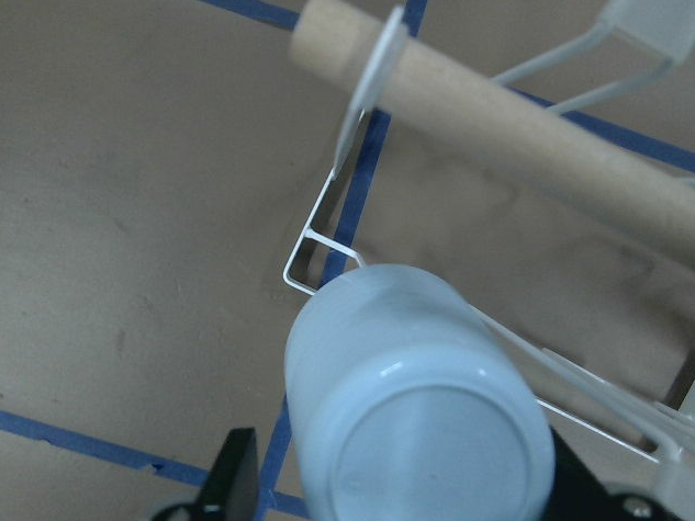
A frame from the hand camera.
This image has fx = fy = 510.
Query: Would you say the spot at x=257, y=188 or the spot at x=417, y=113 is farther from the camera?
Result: the spot at x=257, y=188
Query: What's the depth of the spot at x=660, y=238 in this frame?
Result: 9.5 cm
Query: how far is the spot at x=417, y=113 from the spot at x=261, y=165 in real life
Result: 18.0 cm
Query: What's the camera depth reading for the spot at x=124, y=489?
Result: 26.9 cm
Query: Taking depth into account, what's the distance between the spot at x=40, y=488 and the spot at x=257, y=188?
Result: 19.5 cm
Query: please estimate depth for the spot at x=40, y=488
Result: 26.7 cm
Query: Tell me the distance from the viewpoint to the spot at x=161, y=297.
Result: 26.3 cm
